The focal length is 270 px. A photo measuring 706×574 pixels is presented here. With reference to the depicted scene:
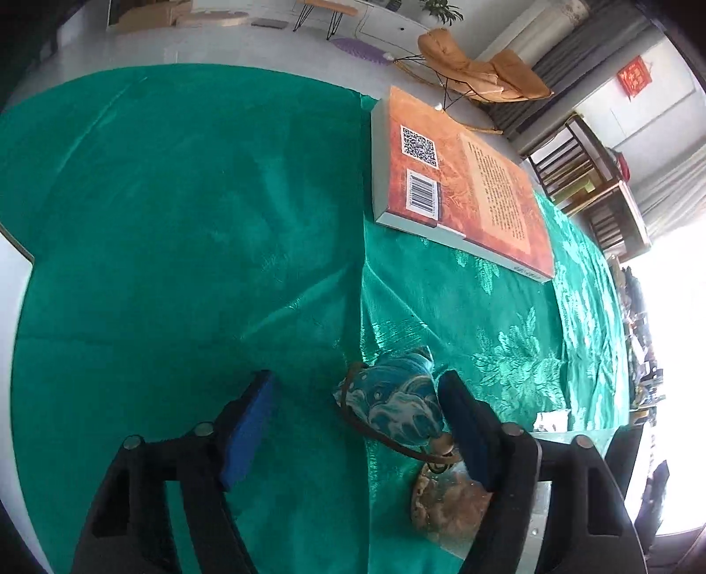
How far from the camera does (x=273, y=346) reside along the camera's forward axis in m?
0.127

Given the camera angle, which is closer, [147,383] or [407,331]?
[147,383]

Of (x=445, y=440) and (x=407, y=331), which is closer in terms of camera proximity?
(x=445, y=440)

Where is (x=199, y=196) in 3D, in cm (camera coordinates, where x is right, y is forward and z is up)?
(-9.3, 13.2, 6.3)

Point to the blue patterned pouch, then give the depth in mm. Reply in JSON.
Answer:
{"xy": [393, 411], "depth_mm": 100}

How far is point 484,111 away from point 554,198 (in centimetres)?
98.7

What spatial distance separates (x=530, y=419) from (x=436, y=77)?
2.186 m

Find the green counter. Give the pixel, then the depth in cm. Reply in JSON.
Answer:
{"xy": [199, 221], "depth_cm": 12.9}

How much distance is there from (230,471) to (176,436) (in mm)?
60

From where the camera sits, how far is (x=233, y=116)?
15.6 centimetres

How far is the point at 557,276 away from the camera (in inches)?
10.27

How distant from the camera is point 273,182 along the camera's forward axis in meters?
0.154

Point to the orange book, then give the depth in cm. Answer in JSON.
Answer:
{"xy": [463, 186], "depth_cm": 18.5}

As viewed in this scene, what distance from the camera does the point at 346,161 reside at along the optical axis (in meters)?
0.183

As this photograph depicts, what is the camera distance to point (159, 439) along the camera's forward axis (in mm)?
91

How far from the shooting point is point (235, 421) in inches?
3.03

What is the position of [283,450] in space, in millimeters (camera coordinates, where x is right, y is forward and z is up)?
(-34, 108, -66)

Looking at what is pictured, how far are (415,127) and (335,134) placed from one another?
65 millimetres

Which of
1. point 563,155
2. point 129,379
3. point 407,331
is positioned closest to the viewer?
point 129,379

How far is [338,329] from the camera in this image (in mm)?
140
